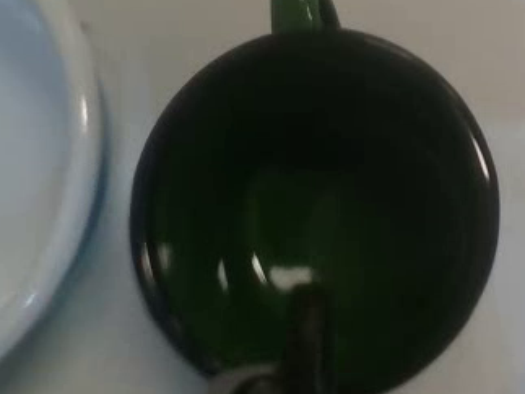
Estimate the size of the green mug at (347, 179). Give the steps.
Physical size ≈ 8.5 cm
Edges: (187, 357), (441, 77)
Size in the image = √((441 − 187)² + (357 − 77)²) = 378 px
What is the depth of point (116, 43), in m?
0.311
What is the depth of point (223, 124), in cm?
24.0
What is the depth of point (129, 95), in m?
0.308
